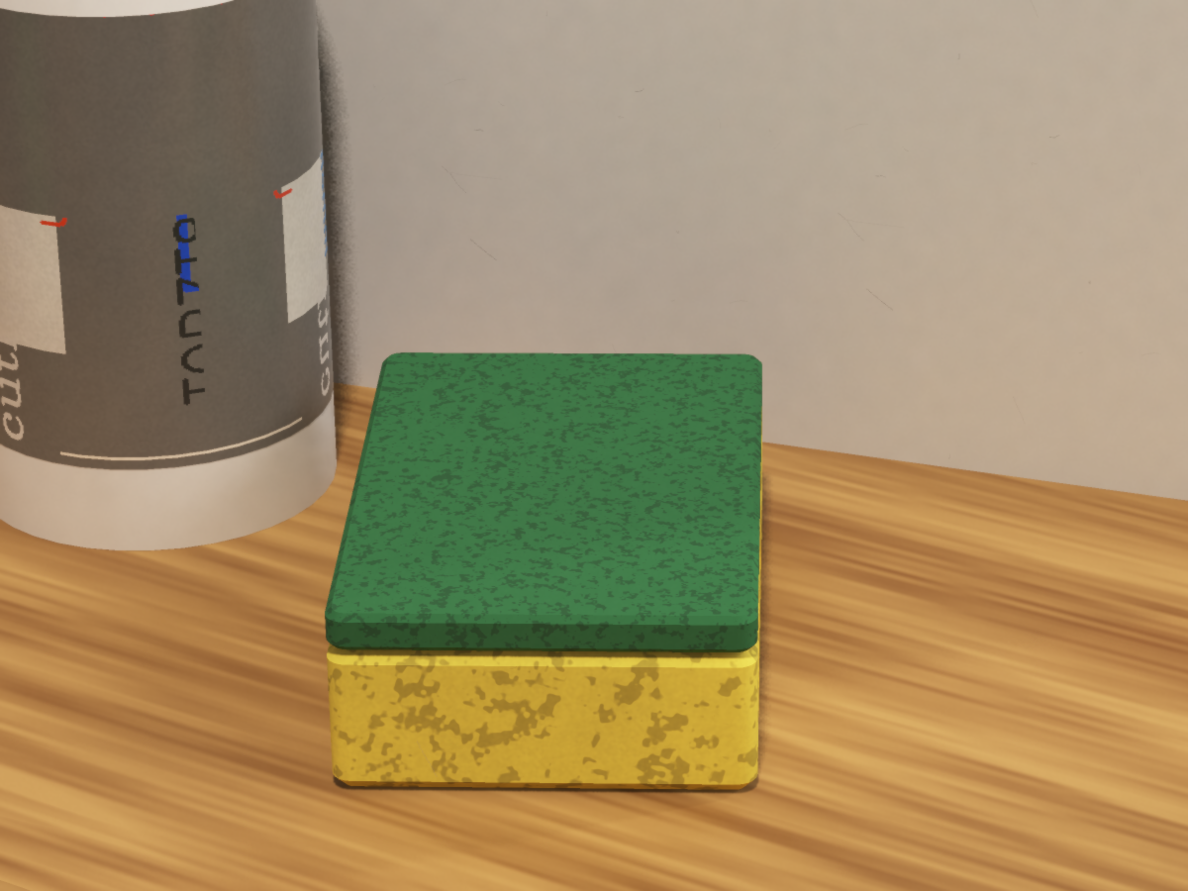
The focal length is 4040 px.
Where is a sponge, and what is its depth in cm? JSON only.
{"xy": [551, 574], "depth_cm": 60.1}
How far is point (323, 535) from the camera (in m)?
0.68
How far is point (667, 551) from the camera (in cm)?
60.7
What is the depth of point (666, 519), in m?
0.62
